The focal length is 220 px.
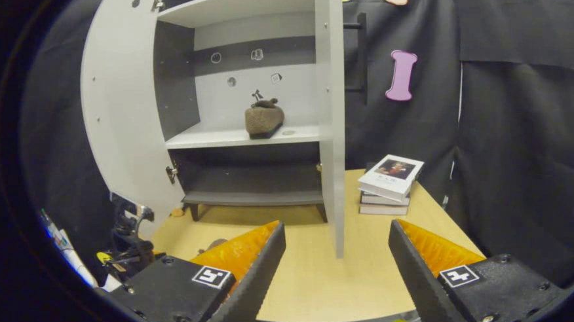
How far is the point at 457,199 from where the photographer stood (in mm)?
912

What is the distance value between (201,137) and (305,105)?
0.395 m

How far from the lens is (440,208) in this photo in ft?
1.779

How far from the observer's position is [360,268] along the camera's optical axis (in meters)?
0.436

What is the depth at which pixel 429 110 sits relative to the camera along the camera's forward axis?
85.9cm

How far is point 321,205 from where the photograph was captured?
2.023 feet

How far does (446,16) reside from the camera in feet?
1.937

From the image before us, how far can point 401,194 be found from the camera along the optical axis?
21.61 inches

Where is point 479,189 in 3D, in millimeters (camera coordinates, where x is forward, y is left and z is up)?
(724, -967, -205)

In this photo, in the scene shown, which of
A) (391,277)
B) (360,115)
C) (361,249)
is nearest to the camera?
(391,277)

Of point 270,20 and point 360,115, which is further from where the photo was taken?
point 360,115

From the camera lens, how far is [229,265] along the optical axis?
0.315ft

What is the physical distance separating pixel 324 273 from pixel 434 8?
1441 mm

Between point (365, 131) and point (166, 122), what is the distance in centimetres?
88.3

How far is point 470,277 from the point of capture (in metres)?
0.047

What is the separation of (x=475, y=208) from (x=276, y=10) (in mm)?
1407

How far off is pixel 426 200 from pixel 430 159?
20.29 inches

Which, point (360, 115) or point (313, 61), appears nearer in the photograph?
point (313, 61)

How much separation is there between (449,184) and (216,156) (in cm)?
129.1

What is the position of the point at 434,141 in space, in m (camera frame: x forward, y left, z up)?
(0.920, -0.794, 0.107)

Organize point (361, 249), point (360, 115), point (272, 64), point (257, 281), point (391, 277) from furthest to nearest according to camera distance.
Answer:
1. point (360, 115)
2. point (272, 64)
3. point (361, 249)
4. point (391, 277)
5. point (257, 281)

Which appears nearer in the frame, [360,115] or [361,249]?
[361,249]

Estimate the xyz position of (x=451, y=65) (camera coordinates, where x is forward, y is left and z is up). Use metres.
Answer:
(0.710, -0.825, 0.561)
